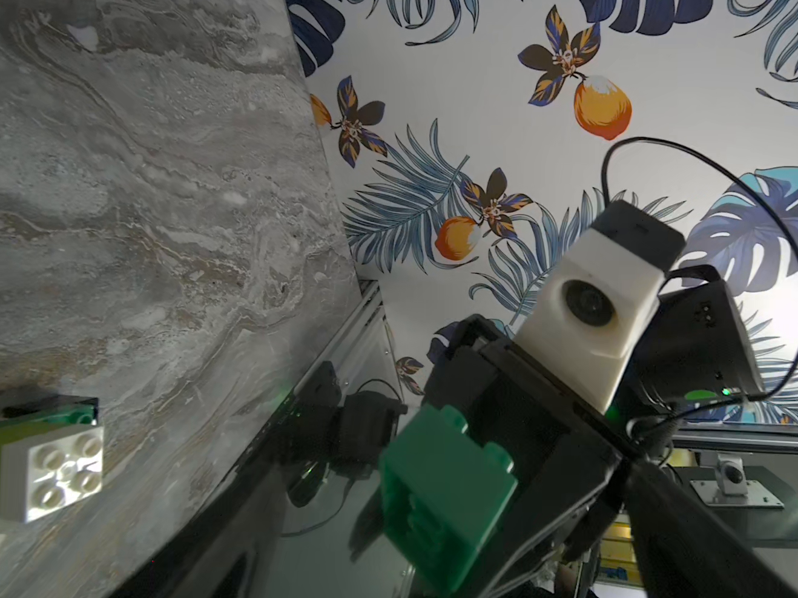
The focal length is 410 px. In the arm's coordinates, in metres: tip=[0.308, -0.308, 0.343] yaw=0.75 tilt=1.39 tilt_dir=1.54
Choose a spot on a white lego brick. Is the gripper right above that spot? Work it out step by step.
White lego brick: pixel (50, 465)
Going straight down, the gripper lands: left of the image
Gap right in the image ≈ 0.058 m
Gap up in the image ≈ -0.011 m
Image right, in the arm's axes = (cos(yaw), sin(yaw)) = (cos(0.75), sin(0.75)) = (0.732, 0.682)
Image up, in the arm's axes = (-sin(yaw), cos(yaw)) = (-0.682, 0.732)
Move = gap right * image right + gap up * image up = 0.058 * (0.732, 0.682) + (-0.011) * (-0.682, 0.732) = (0.050, 0.032) m
Goal = tip + move = (0.308, -0.308) + (0.050, 0.032) = (0.358, -0.276) m
Length of the move = sqrt(0.050^2 + 0.032^2) = 0.059 m
Lined up (within 0.02 m)? 0.059 >= 0.02, so no
